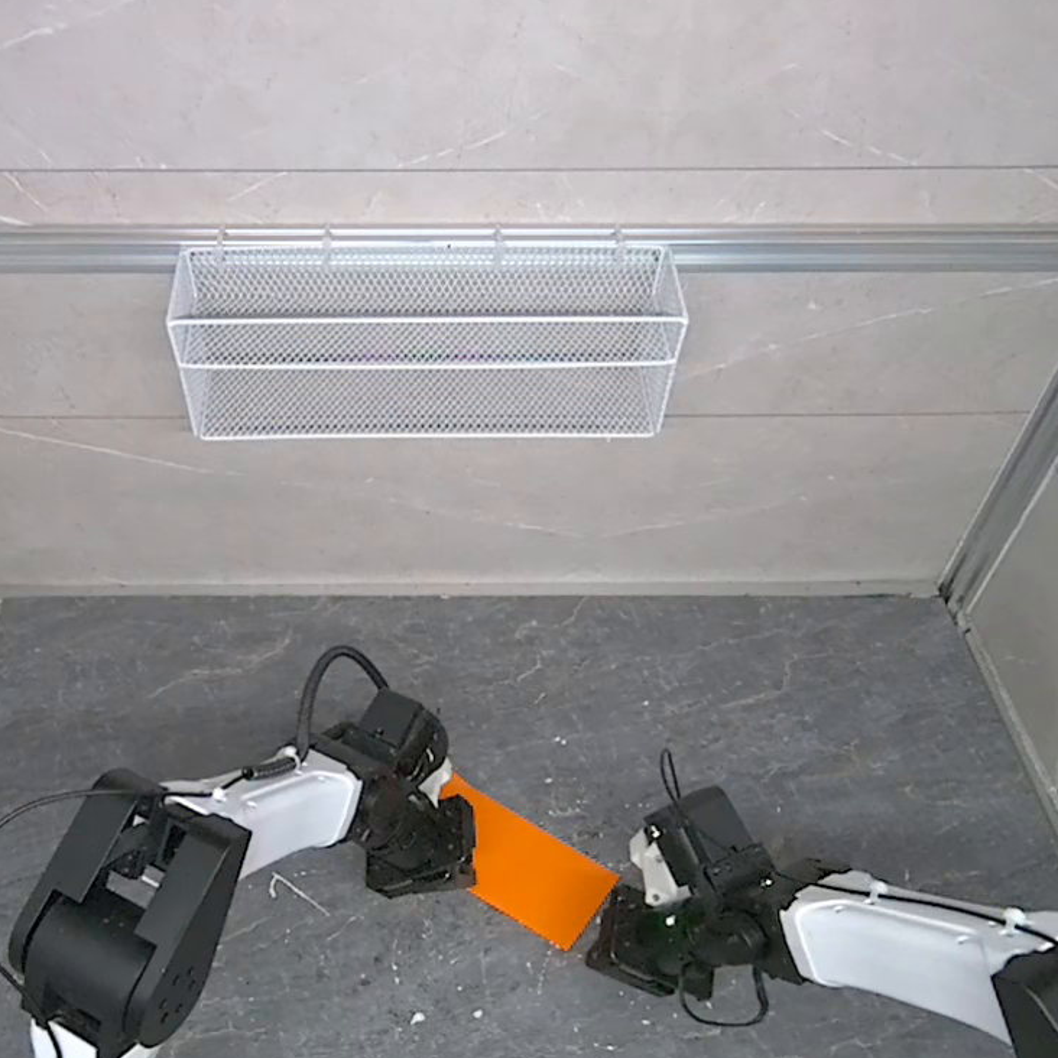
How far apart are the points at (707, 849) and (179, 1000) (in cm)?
38.5
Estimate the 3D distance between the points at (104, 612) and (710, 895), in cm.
77.7
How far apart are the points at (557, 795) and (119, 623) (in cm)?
53.9
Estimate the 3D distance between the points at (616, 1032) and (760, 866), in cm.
23.1
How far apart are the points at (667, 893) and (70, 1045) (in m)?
0.488
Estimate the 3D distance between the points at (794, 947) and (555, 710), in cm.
49.0
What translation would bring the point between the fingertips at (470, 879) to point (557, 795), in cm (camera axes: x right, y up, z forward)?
9.0, 7.2, 6.4
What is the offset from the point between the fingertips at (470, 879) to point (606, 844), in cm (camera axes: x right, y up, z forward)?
13.3, 2.8, 2.7
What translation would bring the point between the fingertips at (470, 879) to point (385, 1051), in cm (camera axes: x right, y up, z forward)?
-7.8, -12.5, -10.4
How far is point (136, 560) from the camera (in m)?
1.245
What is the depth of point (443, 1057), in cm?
88.7
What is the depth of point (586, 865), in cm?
101.2
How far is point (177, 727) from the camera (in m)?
1.113
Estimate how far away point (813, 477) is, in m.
1.151
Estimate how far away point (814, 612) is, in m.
1.229
